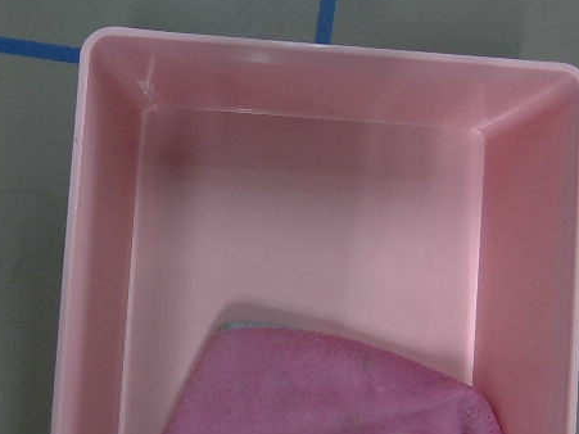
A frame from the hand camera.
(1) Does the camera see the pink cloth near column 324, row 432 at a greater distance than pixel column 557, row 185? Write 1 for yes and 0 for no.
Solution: 1
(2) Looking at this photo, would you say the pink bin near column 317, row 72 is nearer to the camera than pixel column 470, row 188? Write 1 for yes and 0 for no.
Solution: 1
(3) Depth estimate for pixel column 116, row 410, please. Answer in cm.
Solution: 35.7
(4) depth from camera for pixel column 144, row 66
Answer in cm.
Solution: 31.6
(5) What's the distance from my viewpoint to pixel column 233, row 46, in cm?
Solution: 28.5
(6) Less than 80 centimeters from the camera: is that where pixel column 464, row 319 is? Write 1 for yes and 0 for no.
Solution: 1
